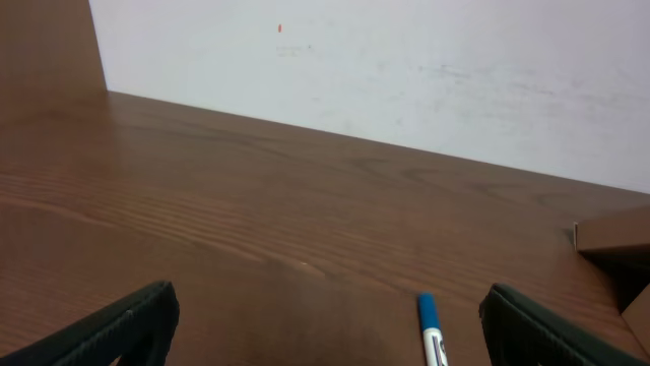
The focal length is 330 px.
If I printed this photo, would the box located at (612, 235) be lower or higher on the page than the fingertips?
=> Higher
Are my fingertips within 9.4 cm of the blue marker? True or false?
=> False
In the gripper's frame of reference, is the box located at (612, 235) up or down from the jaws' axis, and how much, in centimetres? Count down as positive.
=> 14.7
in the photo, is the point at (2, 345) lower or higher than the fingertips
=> Lower
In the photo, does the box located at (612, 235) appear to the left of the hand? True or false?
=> False
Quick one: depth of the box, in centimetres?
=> 37.6
